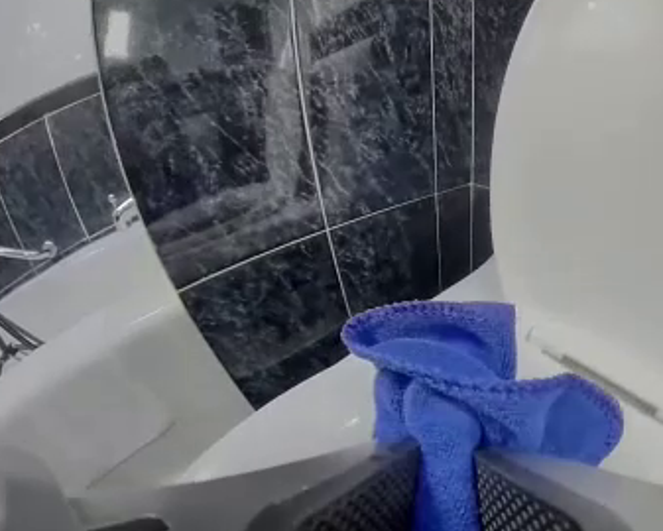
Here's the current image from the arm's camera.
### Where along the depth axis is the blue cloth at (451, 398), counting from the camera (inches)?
3.5 in

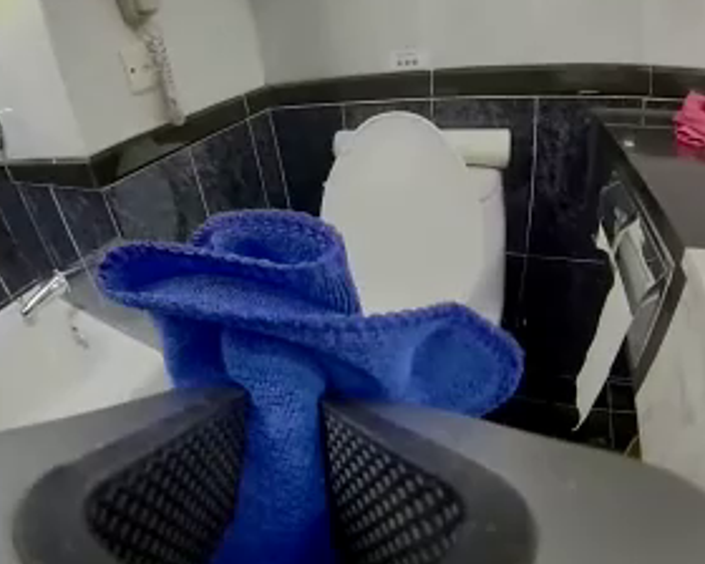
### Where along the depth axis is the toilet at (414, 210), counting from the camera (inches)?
29.7 in

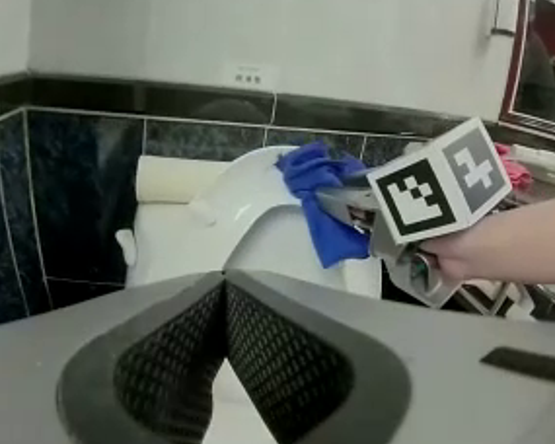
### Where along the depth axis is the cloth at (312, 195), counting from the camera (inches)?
14.1 in

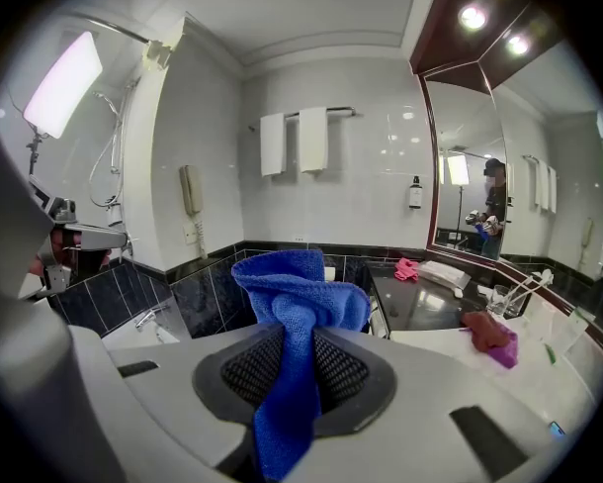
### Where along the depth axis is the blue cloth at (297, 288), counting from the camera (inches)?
3.8 in

